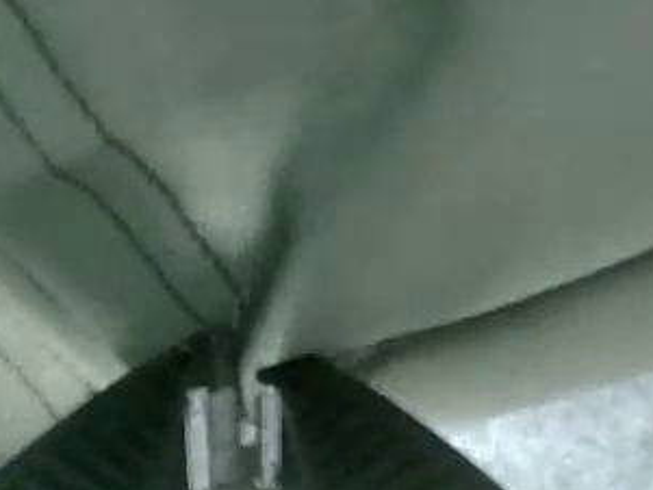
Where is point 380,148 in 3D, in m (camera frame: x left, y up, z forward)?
(-0.007, 0.012, 0.117)

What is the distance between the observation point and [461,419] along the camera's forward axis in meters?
0.134

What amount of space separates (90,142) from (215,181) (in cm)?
1.6

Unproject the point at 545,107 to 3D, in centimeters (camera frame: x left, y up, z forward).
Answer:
(-2.6, 1.7, 11.8)

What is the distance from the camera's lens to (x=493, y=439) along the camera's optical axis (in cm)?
14.9

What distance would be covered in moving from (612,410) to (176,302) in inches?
2.71

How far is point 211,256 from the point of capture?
12.1 cm

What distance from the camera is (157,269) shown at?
120 millimetres

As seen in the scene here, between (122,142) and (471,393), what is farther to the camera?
(471,393)

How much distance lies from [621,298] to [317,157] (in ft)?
0.150

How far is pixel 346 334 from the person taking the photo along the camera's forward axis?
0.126 metres

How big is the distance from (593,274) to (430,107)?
0.033 m

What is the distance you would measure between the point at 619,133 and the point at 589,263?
0.018 m

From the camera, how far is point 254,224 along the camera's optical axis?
12.0 centimetres

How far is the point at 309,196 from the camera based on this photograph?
0.119m

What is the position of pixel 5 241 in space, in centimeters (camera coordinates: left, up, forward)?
(3.8, 0.0, 11.4)

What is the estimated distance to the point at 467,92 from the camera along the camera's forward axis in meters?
0.116

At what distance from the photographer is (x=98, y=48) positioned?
4.21 inches

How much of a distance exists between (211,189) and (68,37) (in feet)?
0.080
